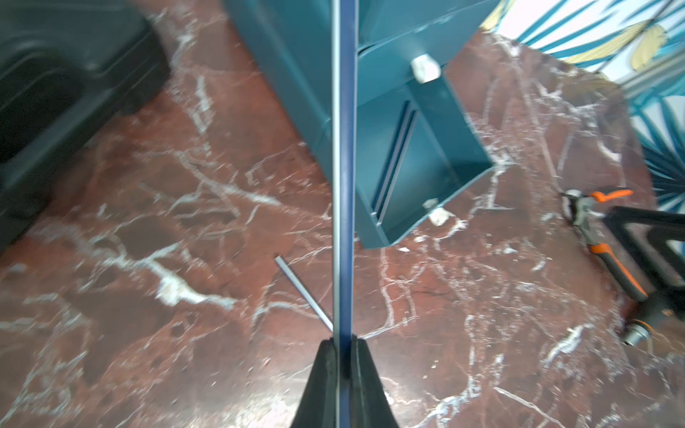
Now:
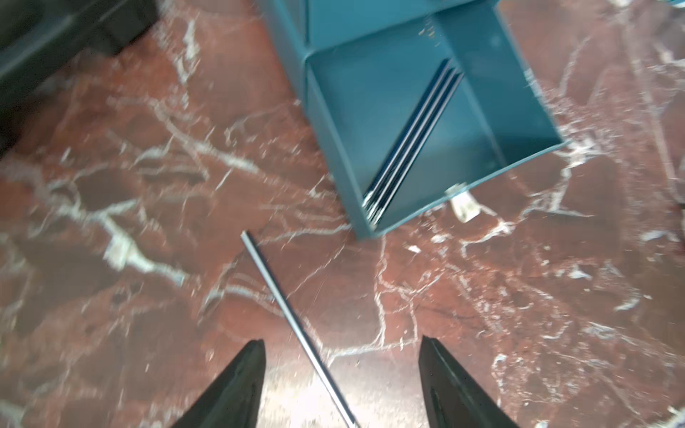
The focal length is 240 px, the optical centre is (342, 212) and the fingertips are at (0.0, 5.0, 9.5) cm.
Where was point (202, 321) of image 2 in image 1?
[254, 335]
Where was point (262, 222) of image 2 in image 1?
[289, 246]
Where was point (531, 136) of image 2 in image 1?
[472, 160]
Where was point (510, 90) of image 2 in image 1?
[455, 129]
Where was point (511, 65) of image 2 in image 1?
[455, 111]
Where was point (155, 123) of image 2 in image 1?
[183, 172]
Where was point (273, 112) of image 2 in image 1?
[284, 154]
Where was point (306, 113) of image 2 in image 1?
[313, 153]
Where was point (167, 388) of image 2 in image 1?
[234, 396]
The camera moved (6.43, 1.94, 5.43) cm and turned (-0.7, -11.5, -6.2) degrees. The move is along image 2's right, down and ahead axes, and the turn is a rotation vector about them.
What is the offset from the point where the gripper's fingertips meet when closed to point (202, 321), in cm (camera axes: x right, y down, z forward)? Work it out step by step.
Match in image 1: (254, 335)
Lens distortion: small
With the camera's turn undone = (254, 335) rotated by (0.7, 11.5, 6.2) degrees = (294, 318)
Parallax in x = 294 - 202 = 92 px
Pixels from centre = 294 - 342 = -48 px
Depth = (focal length * move right - pixels from centre * move ahead) / parallax = (240 * 6.43 - (-48) * 5.43) / 92 = (1543.2 - (-260.64)) / 92 = 1803.84 / 92 = 19.6 cm
Right of the camera: about -11.4 cm
Down from the camera: about 8.3 cm
Offset = (right, down, depth) - fingertips = (-11.4, 8.3, 19.6) - (0.0, 5.0, 9.5) = (-11.4, 3.3, 10.1) cm
Between the fingers? no
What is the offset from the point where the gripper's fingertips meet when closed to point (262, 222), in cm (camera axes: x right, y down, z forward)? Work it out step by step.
Match in image 1: (289, 246)
Lens distortion: small
With the camera's turn undone = (289, 246) rotated by (0.7, 11.5, 6.2) degrees = (335, 239)
Parallax in x = 335 - 262 = 73 px
Pixels from centre = 335 - 342 = -7 px
Depth = (focal length * move right - pixels from centre * move ahead) / parallax = (240 * 6.43 - (-7) * 5.43) / 73 = (1543.2 - (-38.01)) / 73 = 1581.21 / 73 = 21.7 cm
Right of the camera = (x - centre x) * depth / focal length = (262 - 342) * 21.7 / 240 = -7.2 cm
Down from the camera = (y - centre y) * depth / focal length = (222 - 212) * 21.7 / 240 = 0.9 cm
Offset = (right, down, depth) - fingertips = (-7.2, 0.9, 21.7) - (0.0, 5.0, 9.5) = (-7.2, -4.1, 12.2) cm
Between the fingers? no
